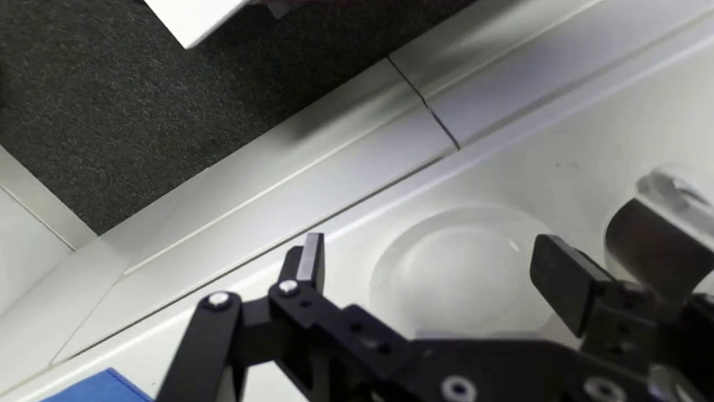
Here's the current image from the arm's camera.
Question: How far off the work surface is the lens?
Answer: 30.1 centimeters.

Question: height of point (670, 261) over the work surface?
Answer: 6.5 centimeters.

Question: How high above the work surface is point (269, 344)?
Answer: 21.9 centimeters.

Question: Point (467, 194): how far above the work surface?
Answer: 0.0 centimeters.

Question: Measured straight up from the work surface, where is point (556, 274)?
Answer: 18.7 centimeters.

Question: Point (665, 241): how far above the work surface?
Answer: 5.1 centimeters.

